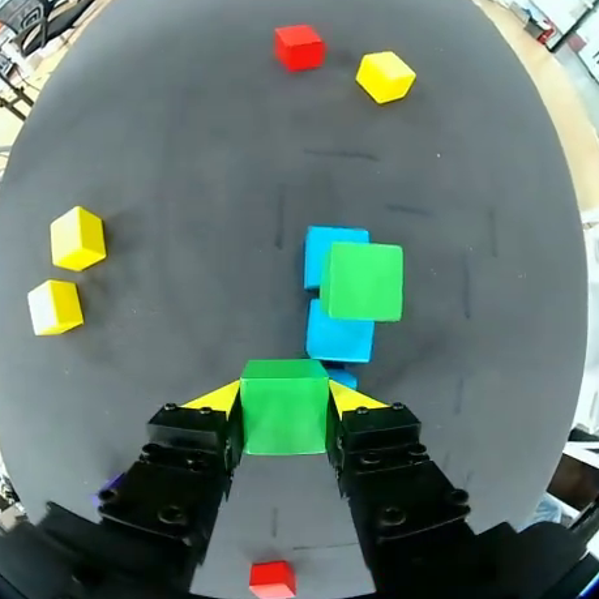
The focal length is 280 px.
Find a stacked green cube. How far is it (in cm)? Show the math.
Pixel: (363, 278)
Edges: (360, 319), (364, 242)
Apparent span = √((364 - 360)² + (319 - 242)²) = 77 px
Actual span ≈ 3.0 cm
Depth = focal length × actual span / apparent span = 280 × 3.0 / 77 = 10.9 cm
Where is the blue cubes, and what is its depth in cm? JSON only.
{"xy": [338, 334], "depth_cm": 13.2}
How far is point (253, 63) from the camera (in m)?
0.18
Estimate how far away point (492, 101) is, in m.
0.18
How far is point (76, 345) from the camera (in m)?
0.15
